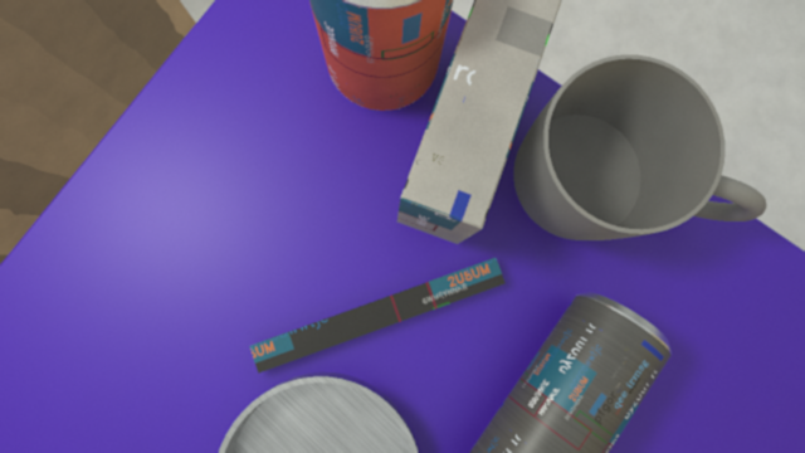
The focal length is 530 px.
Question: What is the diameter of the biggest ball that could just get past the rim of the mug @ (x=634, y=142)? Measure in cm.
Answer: 7.9 cm

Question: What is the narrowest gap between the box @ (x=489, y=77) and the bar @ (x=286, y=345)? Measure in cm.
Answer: 1.4 cm

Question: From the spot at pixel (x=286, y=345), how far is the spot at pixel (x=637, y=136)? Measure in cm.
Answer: 22.9 cm

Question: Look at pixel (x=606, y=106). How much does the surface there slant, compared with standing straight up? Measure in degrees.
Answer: 4°

